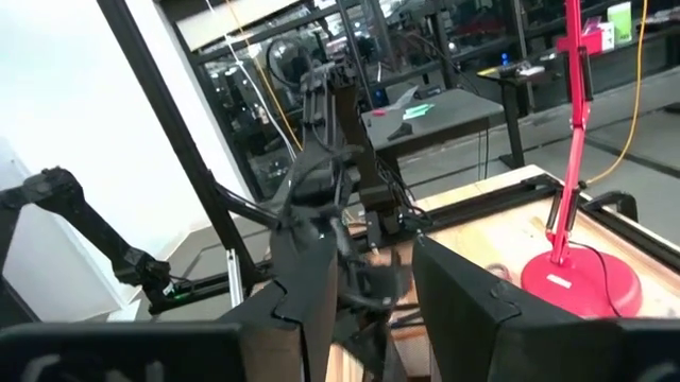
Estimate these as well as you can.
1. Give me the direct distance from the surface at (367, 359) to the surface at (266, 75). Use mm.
Close to 3587 millimetres.
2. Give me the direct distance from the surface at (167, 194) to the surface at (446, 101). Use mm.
Close to 2921 millimetres.
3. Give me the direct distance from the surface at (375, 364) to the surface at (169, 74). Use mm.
Close to 3648 millimetres.
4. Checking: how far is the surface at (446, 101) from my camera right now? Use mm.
About 1303 millimetres.
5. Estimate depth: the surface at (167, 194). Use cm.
Close to 329.5 centimetres.
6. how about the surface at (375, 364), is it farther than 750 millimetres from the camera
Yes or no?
No
